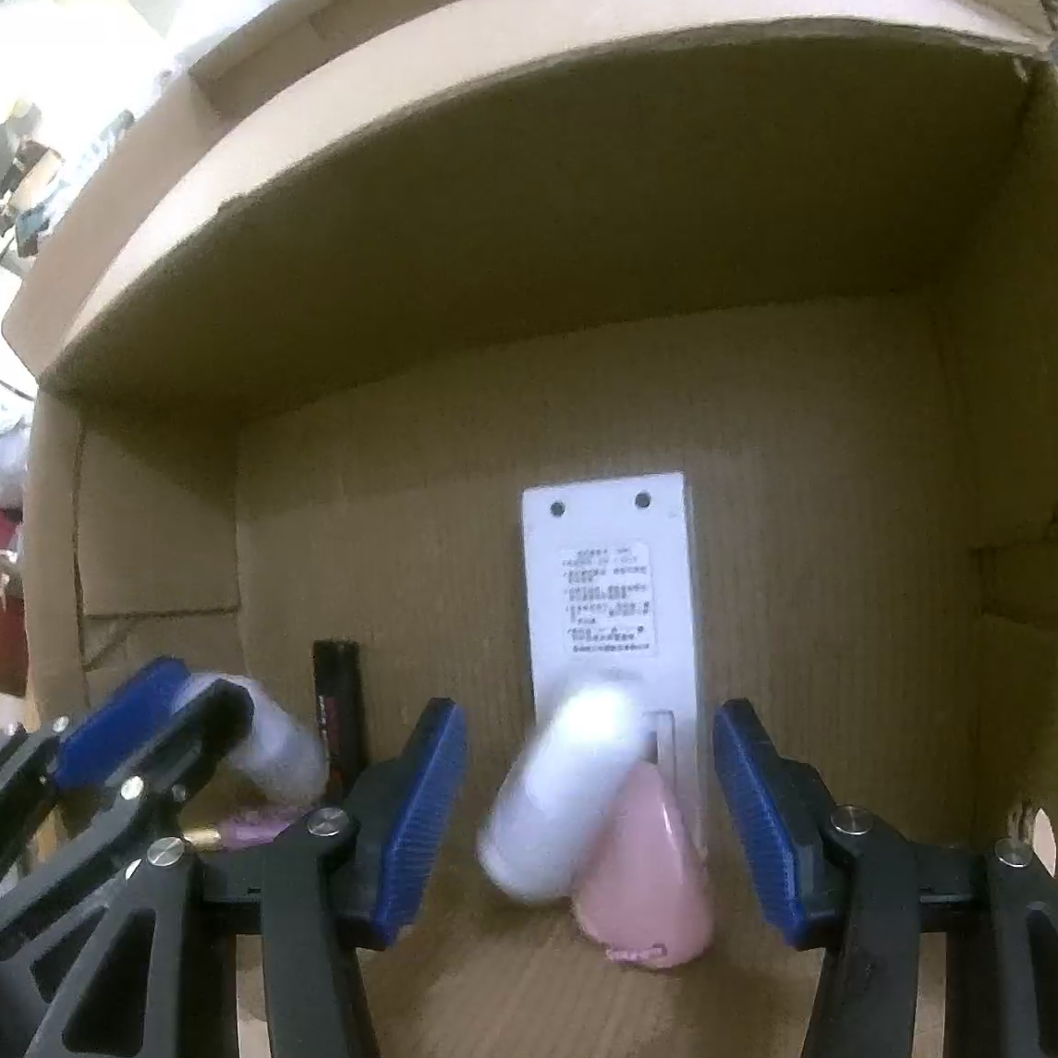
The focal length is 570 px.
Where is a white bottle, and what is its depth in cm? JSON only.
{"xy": [553, 801], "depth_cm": 12.6}
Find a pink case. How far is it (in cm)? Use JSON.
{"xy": [641, 901], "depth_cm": 11.8}
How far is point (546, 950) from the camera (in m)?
0.127
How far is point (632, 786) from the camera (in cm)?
13.4
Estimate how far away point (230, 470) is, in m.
0.207
